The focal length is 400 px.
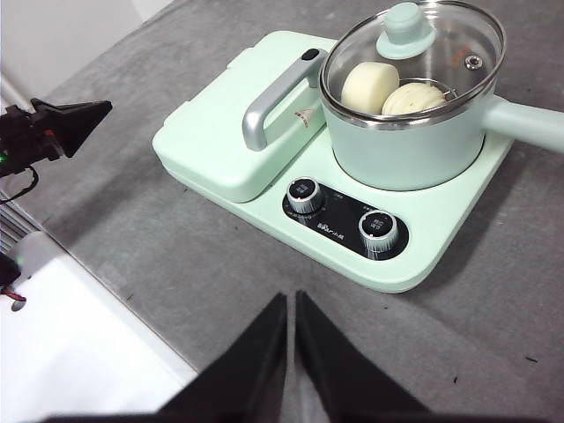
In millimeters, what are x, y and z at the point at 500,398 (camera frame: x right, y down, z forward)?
(165, 148, 312)

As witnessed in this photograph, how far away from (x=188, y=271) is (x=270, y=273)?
0.328 feet

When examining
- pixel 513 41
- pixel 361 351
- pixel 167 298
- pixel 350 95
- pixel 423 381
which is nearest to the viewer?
pixel 423 381

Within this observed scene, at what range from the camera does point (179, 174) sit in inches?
19.07

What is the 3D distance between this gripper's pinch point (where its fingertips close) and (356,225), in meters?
0.258

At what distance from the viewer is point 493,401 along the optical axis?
0.312 m

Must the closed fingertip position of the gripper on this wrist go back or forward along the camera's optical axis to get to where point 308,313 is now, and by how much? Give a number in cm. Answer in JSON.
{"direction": "back", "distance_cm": 1.8}

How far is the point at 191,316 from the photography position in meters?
0.423

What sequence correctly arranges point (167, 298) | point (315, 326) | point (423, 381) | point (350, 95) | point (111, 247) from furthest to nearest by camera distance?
point (111, 247), point (167, 298), point (350, 95), point (423, 381), point (315, 326)

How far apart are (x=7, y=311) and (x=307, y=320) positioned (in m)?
0.531

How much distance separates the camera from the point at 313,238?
0.380m

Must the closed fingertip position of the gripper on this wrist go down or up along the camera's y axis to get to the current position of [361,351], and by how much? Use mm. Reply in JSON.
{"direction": "down", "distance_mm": 98}

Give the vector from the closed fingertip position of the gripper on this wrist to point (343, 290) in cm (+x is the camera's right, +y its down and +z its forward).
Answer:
(5.3, 5.1, 27.5)

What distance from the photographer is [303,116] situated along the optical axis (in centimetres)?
44.2

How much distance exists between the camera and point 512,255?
0.378 meters

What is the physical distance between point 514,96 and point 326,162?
26.3cm

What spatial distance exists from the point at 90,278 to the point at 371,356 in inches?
13.74

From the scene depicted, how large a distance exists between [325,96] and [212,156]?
14.8 cm

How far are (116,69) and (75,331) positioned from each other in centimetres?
56.4

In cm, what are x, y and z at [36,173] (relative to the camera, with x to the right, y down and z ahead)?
(-40.4, -5.9, 64.0)

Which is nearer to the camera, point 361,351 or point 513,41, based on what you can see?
point 361,351

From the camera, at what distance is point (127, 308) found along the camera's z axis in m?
0.450

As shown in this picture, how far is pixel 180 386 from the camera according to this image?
0.381 m

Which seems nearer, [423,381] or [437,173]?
[423,381]

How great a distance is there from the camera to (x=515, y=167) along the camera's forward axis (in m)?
0.434

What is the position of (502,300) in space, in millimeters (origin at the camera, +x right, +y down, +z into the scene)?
(190, 80, 356)

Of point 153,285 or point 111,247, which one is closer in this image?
point 153,285
